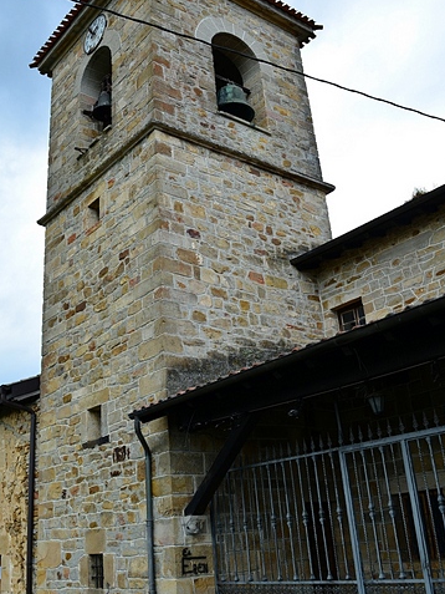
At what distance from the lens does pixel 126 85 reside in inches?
363

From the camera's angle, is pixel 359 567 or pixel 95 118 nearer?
pixel 359 567

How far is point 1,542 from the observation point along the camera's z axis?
966cm

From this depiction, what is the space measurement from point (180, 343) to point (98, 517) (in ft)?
7.29

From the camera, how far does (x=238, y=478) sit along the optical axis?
6918mm

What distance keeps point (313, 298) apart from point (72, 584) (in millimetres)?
4772

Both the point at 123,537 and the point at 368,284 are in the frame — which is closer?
the point at 123,537

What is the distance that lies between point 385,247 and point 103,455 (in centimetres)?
428

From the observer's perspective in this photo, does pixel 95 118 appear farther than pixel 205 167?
Yes

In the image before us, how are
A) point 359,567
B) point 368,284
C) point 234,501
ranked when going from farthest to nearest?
point 368,284, point 234,501, point 359,567

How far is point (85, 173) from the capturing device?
9569mm

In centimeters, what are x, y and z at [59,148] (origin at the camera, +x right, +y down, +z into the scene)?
(-263, -238, 1050)

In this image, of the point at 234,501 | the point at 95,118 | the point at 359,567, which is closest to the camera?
the point at 359,567

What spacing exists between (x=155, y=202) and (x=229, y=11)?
14.1ft

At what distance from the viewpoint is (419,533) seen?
191 inches

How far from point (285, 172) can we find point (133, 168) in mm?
2402

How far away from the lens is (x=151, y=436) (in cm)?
682

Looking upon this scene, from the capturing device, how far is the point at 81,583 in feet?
24.8

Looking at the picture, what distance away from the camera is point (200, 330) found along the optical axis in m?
7.47

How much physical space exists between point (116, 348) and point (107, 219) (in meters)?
1.89

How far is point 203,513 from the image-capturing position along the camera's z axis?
21.2 ft

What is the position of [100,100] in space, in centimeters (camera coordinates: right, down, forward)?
(-182, -292, 969)

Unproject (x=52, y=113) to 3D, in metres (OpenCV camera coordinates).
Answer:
(-2.90, -3.12, 11.14)
